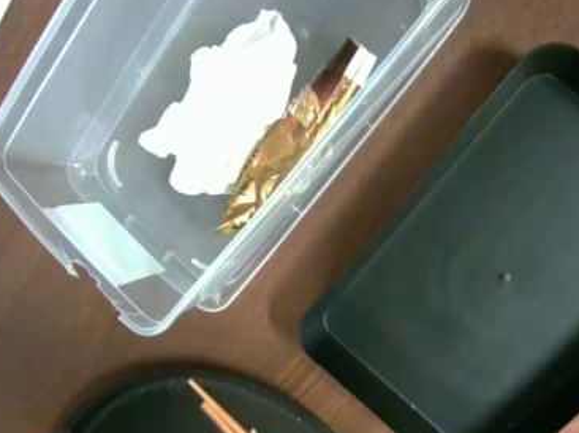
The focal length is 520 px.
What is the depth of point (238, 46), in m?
0.347
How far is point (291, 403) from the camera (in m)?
0.439
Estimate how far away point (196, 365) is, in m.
0.461
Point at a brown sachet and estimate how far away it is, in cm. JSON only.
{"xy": [293, 135], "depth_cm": 37.3}
